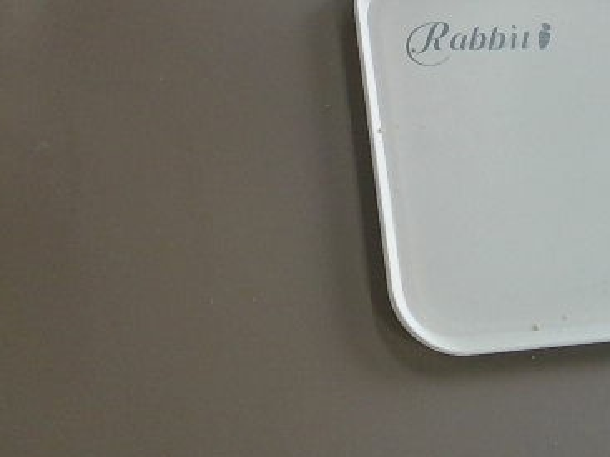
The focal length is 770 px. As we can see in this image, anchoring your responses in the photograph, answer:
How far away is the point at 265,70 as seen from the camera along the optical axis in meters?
0.41

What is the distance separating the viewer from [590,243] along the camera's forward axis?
0.40m

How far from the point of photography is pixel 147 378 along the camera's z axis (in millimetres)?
355

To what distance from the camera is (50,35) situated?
0.40 meters

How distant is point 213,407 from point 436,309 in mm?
115

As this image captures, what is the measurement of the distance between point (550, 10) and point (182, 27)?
0.691 feet

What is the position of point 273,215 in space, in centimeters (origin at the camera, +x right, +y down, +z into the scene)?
(-1.5, -0.7, 38.3)

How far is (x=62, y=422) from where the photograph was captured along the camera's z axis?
0.35 meters

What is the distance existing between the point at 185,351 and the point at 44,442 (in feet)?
0.23

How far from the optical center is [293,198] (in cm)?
38.7

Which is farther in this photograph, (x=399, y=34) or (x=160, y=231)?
(x=399, y=34)

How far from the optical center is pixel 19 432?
343 millimetres

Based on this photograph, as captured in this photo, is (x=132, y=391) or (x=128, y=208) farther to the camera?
(x=128, y=208)

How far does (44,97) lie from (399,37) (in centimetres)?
18.8

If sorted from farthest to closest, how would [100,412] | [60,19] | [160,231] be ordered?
1. [60,19]
2. [160,231]
3. [100,412]

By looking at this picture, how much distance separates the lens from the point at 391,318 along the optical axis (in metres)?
0.38

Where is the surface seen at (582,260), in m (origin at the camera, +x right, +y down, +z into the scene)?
(0.144, 0.016, 0.395)

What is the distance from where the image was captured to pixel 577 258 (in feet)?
1.29

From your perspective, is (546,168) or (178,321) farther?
(546,168)

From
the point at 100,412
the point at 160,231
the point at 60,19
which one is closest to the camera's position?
the point at 100,412

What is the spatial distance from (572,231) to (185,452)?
0.22 m

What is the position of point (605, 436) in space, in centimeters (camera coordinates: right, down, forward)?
(14.5, 10.0, 37.1)

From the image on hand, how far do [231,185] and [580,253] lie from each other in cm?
18.3
